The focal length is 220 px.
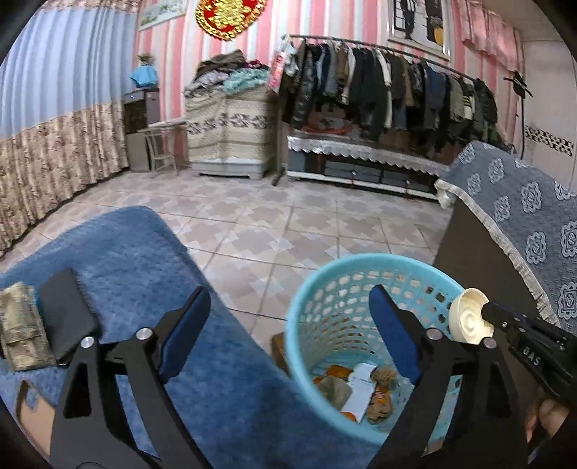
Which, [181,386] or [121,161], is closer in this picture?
[181,386]

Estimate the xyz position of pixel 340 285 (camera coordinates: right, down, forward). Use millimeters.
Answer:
(67, 71, 276)

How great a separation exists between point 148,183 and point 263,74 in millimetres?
1493

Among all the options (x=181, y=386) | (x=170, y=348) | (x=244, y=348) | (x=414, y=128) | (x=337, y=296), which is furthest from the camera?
(x=414, y=128)

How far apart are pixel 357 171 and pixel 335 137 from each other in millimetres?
380

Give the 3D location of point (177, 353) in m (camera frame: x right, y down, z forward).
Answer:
(-0.041, 0.046, 0.066)

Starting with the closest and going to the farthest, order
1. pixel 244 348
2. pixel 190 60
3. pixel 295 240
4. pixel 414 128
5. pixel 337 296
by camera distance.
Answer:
pixel 244 348, pixel 337 296, pixel 295 240, pixel 414 128, pixel 190 60

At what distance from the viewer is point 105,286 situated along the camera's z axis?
193mm

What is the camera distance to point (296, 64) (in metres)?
1.383

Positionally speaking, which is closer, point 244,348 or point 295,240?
point 244,348

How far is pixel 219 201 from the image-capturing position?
1.551 m

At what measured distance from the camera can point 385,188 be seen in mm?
1828

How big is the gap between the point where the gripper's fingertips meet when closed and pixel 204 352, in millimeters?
105

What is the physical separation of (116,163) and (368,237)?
2.866 m

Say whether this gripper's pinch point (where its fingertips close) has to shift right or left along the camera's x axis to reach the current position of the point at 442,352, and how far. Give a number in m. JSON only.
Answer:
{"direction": "right", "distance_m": 0.053}

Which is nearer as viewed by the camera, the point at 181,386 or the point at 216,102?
the point at 181,386

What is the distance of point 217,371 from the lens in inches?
5.84

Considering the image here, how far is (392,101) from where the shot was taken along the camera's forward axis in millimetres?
1347

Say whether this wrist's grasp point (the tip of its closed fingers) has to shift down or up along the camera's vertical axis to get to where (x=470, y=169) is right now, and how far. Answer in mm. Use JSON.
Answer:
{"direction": "up", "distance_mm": 242}

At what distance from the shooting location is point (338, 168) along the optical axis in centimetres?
185.1

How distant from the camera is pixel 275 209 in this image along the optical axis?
1.486 m

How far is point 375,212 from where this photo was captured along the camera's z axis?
1.543 meters

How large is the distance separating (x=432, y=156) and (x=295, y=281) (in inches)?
68.52

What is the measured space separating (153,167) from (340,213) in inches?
83.56

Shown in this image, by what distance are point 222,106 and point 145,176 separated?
1210 mm

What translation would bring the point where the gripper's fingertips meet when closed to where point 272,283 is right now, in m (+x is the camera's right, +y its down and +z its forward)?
(-0.067, 0.188, 0.772)

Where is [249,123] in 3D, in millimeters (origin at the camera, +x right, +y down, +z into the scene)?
(-321, -876, 1682)
